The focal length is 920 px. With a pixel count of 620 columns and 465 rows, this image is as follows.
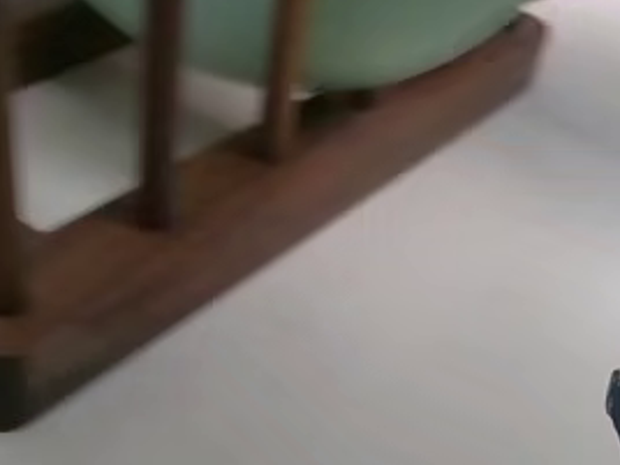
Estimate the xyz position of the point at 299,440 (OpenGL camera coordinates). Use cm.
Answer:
(-0.2, -4.0, -17.4)

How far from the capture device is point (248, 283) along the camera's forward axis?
210 mm

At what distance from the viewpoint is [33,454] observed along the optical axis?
0.530ft

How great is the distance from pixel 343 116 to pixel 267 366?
7.6 centimetres

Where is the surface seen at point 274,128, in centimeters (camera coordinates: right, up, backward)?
(-0.8, 2.3, -21.0)

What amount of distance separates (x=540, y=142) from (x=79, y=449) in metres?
0.170

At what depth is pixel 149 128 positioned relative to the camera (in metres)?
0.177

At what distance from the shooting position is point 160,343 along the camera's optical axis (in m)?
0.190

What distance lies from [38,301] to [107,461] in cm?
3.3

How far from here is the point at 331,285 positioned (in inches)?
8.40

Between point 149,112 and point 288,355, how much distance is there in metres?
0.058

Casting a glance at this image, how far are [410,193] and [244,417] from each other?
0.307 ft

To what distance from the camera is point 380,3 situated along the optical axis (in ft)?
0.671

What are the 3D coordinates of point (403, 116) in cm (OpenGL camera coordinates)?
(2.4, 3.0, -24.6)

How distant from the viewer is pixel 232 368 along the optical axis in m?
0.187

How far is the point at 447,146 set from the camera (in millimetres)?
269

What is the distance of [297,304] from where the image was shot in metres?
0.206

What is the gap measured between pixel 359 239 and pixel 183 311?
0.054 meters
